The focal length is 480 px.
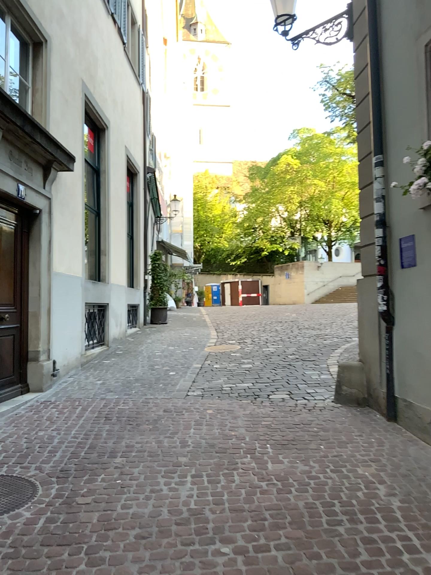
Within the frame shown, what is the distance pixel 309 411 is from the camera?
499 cm

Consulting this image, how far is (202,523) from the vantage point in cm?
278

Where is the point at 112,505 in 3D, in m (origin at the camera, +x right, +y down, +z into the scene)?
(-0.65, 1.42, 3.03)

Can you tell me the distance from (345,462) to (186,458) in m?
1.22

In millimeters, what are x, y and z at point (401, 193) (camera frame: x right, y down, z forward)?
(1727, -812, 4402)

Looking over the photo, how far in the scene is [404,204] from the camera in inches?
172

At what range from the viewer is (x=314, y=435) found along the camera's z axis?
421cm

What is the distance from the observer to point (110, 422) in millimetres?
4684

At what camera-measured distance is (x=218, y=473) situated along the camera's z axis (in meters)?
3.45

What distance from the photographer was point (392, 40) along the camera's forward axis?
4293 millimetres

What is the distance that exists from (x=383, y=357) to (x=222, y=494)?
2.39 metres

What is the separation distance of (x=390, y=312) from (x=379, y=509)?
2223 mm

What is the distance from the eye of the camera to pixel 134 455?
3.84m

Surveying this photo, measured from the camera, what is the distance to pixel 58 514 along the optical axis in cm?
294

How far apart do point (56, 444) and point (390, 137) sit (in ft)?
13.5

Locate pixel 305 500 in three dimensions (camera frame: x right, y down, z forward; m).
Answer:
(0.57, 1.38, 3.01)
